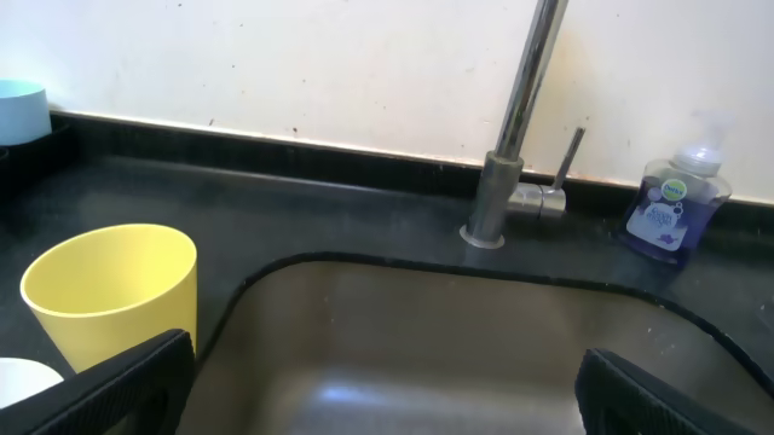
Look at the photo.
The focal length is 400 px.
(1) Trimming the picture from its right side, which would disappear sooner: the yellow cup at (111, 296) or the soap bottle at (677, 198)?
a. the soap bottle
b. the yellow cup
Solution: a
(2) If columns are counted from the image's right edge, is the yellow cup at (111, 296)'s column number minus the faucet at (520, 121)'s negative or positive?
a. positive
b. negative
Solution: a
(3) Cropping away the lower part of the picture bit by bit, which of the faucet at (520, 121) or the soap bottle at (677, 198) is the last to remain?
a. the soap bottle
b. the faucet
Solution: b
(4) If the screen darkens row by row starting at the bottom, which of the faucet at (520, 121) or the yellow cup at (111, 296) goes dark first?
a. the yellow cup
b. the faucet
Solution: a
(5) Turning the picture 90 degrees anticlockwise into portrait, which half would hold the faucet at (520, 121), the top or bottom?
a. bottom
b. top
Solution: b
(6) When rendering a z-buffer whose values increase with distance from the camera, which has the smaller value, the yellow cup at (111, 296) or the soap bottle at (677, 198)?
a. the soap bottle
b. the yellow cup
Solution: b
